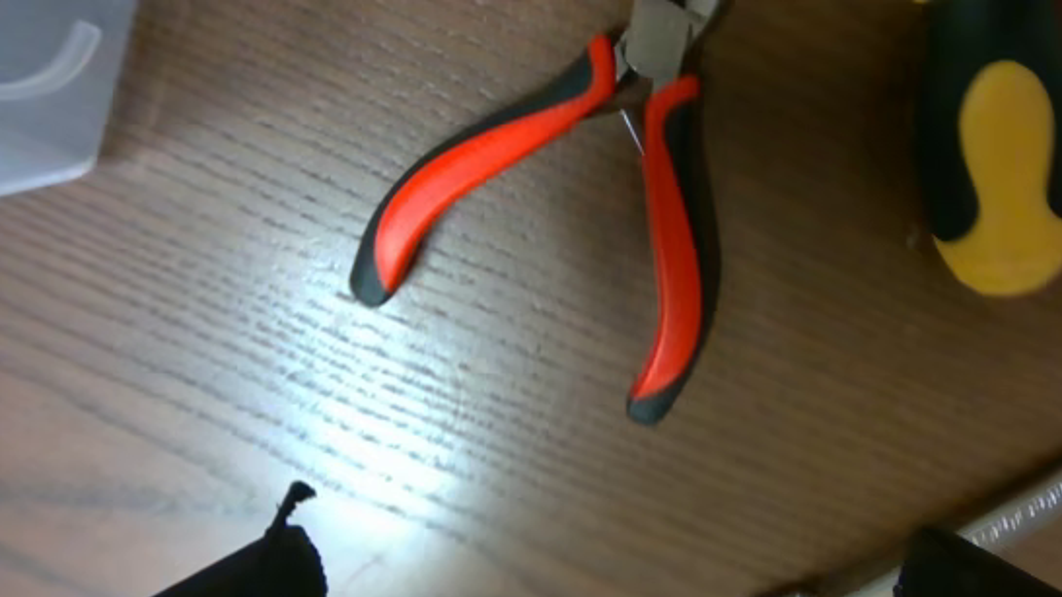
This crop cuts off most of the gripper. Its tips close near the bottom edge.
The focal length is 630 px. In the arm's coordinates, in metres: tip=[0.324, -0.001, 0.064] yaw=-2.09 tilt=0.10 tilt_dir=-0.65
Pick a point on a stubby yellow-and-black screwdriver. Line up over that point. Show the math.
Stubby yellow-and-black screwdriver: at (1002, 100)
Spot straight below the gripper: (602, 384)
Gap right in the picture ~ 0.074 m
Gap up in the picture ~ 0.071 m
Picture right, in the arm's axes = (cos(yaw), sin(yaw)) = (cos(-2.09), sin(-2.09)) = (-0.496, -0.868)
Picture up, in the arm's axes = (-sin(yaw), cos(yaw)) = (0.868, -0.496)
Move = gap right * picture right + gap up * picture up = 0.074 * (-0.496, -0.868) + 0.071 * (0.868, -0.496) = (0.025, -0.099) m
New position = tip + move = (0.324, -0.001) + (0.025, -0.099) = (0.349, -0.100) m
Length of the move = sqrt(0.025**2 + (-0.099)**2) = 0.102 m
Lined up to begin with (within 0.02 m)? 0.102 >= 0.02, so no
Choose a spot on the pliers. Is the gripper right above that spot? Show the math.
Pliers: at (635, 61)
Spot straight below the gripper: (602, 384)
Gap right in the picture ~ 0.006 m
Gap up in the picture ~ 0.078 m
Picture right, in the arm's axes = (cos(yaw), sin(yaw)) = (cos(-2.09), sin(-2.09)) = (-0.496, -0.868)
Picture up, in the arm's axes = (-sin(yaw), cos(yaw)) = (0.868, -0.496)
Move = gap right * picture right + gap up * picture up = 0.006 * (-0.496, -0.868) + 0.078 * (0.868, -0.496) = (0.065, -0.044) m
New position = tip + move = (0.324, -0.001) + (0.065, -0.044) = (0.389, -0.045) m
Length of the move = sqrt(0.065**2 + (-0.044)**2) = 0.078 m
Lined up (within 0.02 m)? 0.078 >= 0.02, so no
